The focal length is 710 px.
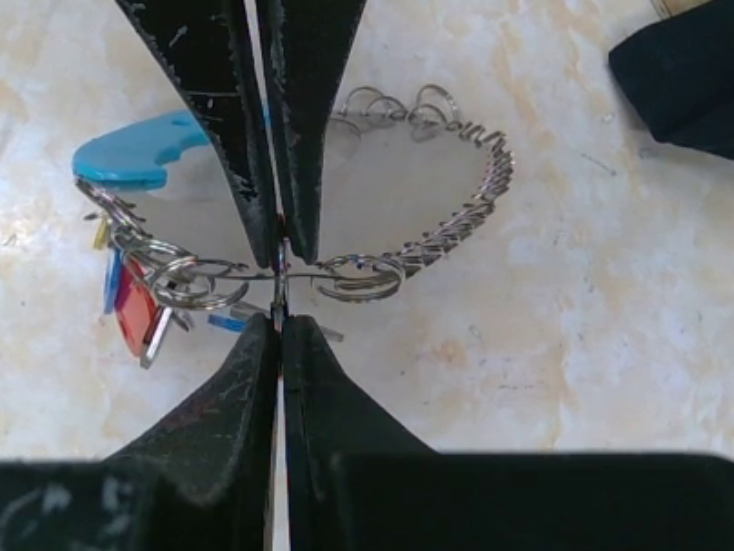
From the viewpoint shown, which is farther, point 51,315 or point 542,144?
point 542,144

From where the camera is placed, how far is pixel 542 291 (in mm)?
322

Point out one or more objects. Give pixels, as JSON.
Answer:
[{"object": "light-blue band", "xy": [146, 151]}]

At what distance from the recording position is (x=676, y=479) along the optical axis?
0.041 meters

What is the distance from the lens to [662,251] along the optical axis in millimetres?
336

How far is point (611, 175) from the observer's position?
0.330 meters

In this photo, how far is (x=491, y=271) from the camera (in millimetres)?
316

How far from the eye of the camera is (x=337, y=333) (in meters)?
0.296

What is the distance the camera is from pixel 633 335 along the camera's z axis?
1.094ft

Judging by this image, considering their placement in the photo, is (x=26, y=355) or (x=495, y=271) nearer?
(x=26, y=355)

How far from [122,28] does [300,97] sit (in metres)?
0.199

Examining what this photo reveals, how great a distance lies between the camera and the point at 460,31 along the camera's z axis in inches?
12.25

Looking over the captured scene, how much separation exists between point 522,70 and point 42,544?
12.33 inches

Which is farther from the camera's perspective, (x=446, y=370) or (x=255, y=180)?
(x=446, y=370)

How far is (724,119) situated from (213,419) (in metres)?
0.266

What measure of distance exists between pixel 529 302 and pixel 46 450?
0.210m

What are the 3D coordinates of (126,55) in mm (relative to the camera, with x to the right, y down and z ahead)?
(-98, -89, 277)

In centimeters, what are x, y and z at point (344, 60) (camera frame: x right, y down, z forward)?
(-0.4, -3.3, 10.8)
